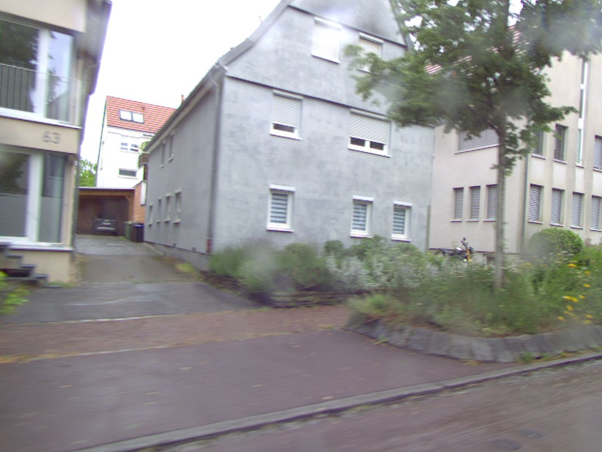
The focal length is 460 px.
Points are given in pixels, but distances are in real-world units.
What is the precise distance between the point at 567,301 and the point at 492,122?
3092 millimetres

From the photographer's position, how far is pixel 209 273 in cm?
1164

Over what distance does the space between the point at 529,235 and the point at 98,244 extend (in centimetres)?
1848

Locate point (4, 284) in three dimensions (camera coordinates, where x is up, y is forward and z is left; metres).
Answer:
(-1.02, 8.52, 5.37)

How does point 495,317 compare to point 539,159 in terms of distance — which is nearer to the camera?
point 495,317

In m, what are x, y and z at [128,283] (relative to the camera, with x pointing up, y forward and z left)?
(-1.28, 10.91, 4.03)

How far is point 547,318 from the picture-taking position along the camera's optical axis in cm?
655

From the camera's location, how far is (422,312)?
6.23 m

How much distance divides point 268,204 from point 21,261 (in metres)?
6.29

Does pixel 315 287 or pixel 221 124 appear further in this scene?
pixel 221 124

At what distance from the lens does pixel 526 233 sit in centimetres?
1955

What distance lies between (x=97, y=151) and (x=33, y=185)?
131ft

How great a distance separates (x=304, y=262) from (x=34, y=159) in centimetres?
663

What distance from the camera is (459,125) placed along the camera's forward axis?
30.3ft

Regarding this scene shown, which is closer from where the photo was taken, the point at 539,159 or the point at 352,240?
the point at 352,240

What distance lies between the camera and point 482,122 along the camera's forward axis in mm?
7894

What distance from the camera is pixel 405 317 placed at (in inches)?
244

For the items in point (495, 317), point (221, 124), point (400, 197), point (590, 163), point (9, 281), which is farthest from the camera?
point (590, 163)

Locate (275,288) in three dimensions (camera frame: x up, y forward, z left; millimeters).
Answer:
(-1179, 9031, 487)

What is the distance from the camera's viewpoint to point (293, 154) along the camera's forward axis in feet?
45.0

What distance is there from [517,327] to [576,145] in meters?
19.0

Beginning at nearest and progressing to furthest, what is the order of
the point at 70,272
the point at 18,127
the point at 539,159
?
the point at 18,127 < the point at 70,272 < the point at 539,159

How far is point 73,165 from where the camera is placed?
45.5ft
